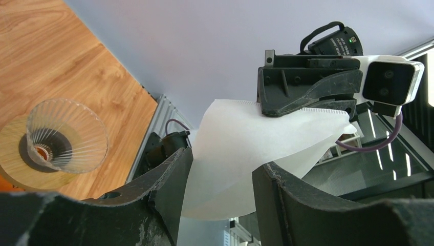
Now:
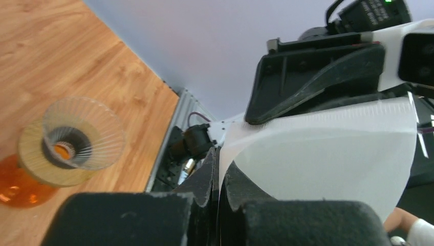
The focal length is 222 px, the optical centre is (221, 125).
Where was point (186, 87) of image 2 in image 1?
[164, 94]
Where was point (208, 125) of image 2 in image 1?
[188, 132]
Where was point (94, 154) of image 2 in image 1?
[75, 157]
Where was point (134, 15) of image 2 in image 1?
[117, 18]
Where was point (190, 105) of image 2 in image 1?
[168, 112]
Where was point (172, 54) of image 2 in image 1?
[152, 60]
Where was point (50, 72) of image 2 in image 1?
[24, 70]
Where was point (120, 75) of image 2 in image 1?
[99, 77]
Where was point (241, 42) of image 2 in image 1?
[222, 54]
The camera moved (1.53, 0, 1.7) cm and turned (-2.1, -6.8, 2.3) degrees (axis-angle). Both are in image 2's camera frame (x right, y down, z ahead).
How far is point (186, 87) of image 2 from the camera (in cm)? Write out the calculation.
In image 1: (164, 94)
Lens distortion: small
Corrected for the turn = (164, 94) rotated by (2.1, 6.8, -2.3) degrees = (190, 88)
Shift in x = 190 - 186 = 4 px, too small to triangulate
Depth ≈ 87.4 cm
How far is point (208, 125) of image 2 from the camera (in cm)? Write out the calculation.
In image 1: (188, 132)
Lens distortion: small
Corrected for the turn = (188, 132) rotated by (2.1, 6.8, -2.3) degrees = (215, 125)
Shift in x = 215 - 208 = 7 px, too small to triangulate
Depth ≈ 57.7 cm
